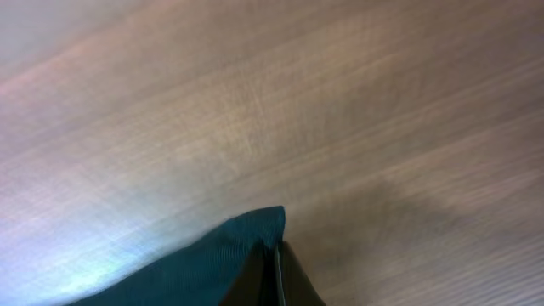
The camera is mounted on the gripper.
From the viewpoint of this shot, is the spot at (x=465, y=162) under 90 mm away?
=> No.
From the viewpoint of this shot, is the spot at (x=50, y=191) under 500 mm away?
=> Yes.
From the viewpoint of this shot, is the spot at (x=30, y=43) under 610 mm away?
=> Yes.
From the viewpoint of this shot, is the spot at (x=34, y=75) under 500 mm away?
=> Yes.
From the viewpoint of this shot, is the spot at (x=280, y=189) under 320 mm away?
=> Yes.
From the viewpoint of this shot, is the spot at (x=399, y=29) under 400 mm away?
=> Yes.
